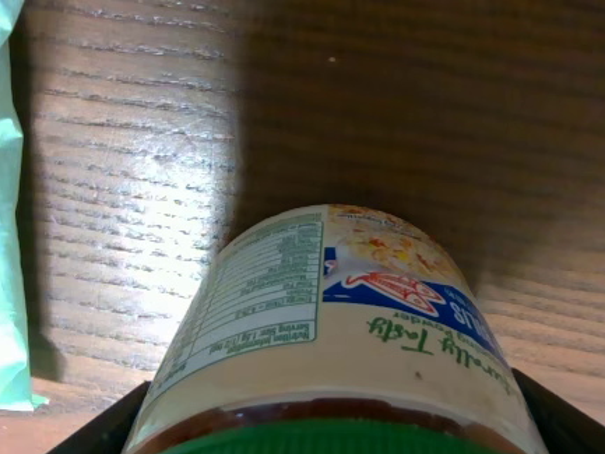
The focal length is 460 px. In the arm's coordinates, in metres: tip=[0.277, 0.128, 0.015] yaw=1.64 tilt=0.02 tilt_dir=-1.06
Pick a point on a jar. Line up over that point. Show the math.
Jar: pixel (334, 396)
Where the gripper would land: (322, 336)
Offset right in the picture ≈ 0.002 m
Offset up in the picture ≈ 0.033 m (measured in the arm's xy plane; from this camera angle, the point appears below the landing spot)
Picture right, in the arm's axes = (cos(yaw), sin(yaw)) = (cos(1.64), sin(1.64)) = (-0.069, 0.998)
Picture up, in the arm's axes = (-sin(yaw), cos(yaw)) = (-0.998, -0.069)
Move = offset right · picture right + offset up · picture up = 0.002 · (-0.069, 0.998) + 0.033 · (-0.998, -0.069) = (-0.033, 0.000) m
Target = tip + move = (0.277, 0.128) + (-0.033, 0.000) = (0.244, 0.128) m
Length of the move = √((-0.033)² + 0.000²) = 0.033 m
Lined up before the move (within 0.02 m)? 0.033 ≥ 0.02, so no
